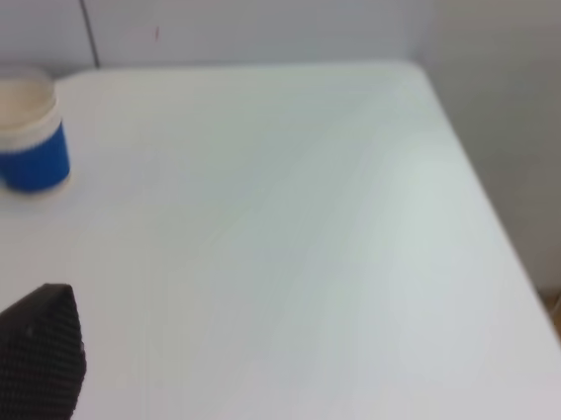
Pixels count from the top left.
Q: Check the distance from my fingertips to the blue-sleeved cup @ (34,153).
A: ~0.442 meters
